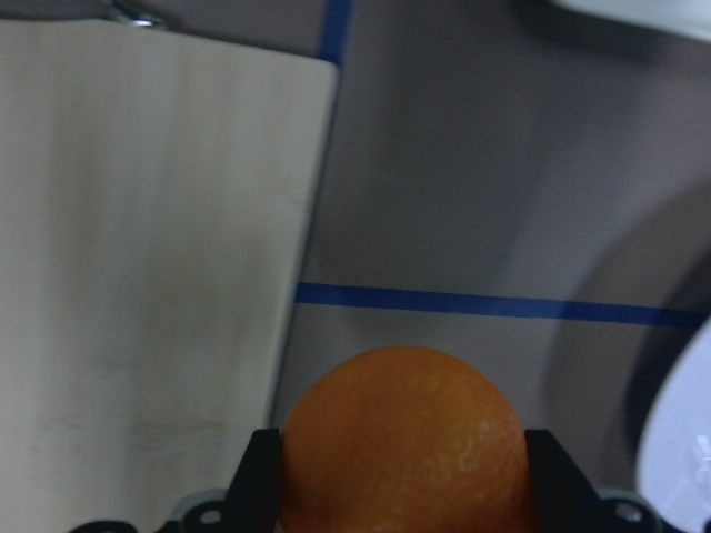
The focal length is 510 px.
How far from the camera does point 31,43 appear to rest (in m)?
0.163

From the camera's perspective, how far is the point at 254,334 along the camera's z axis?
22.7 cm

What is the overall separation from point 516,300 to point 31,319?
0.688ft

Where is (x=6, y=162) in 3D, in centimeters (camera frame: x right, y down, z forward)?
(-12.0, -3.5, 17.3)

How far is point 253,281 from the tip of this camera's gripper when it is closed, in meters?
0.096

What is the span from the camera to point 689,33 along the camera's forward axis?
0.224 meters

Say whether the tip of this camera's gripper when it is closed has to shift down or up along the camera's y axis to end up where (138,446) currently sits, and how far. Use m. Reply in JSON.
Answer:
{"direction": "down", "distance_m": 0.020}

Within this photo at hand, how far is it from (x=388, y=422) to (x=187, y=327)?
4.77 inches

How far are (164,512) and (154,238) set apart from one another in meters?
0.135

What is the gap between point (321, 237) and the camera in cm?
22.2

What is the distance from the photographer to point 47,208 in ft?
0.593

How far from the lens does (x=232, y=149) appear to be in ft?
0.635

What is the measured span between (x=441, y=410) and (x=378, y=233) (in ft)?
0.378

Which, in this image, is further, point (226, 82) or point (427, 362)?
point (226, 82)

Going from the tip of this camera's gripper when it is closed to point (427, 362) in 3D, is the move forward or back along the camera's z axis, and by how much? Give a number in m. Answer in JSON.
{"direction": "back", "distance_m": 0.024}

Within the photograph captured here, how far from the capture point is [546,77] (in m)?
0.219

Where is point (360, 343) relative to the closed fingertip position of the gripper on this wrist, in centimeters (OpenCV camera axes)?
(-1.2, -2.1, 8.4)

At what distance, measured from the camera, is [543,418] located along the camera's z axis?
0.282 metres

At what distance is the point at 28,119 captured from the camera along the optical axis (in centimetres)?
17.0

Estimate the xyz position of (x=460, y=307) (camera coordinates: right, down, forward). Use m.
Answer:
(0.048, 0.020, 0.249)

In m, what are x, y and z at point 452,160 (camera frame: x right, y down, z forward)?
(0.040, -0.046, 0.223)

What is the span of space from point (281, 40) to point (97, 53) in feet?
0.209

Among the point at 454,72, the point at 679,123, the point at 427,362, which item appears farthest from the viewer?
the point at 679,123

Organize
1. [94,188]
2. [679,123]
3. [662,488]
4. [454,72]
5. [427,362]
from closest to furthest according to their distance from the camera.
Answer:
[427,362] < [94,188] < [454,72] < [679,123] < [662,488]

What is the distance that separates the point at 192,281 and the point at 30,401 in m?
0.080

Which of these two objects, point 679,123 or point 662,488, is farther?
point 662,488
